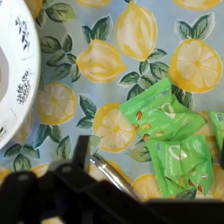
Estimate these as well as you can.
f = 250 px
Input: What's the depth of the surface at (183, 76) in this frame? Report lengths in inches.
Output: 15 inches
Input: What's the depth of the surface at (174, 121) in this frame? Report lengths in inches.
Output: 14 inches
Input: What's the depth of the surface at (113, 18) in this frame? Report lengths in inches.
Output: 16 inches
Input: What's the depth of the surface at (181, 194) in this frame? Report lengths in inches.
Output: 14 inches
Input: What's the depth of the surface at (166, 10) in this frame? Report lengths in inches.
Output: 15 inches
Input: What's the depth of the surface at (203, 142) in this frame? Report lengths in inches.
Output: 13 inches
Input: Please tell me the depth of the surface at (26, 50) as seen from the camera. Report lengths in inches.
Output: 17 inches
